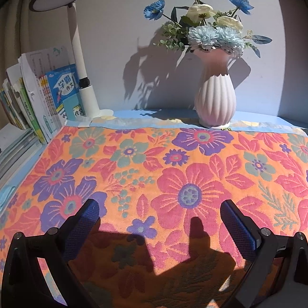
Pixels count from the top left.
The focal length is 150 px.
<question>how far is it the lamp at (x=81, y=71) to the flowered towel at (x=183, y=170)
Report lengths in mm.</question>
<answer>~412 mm</answer>
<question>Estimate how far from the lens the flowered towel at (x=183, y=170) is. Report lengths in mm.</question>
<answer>~205 mm</answer>
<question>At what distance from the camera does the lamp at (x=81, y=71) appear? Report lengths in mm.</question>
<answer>~352 mm</answer>
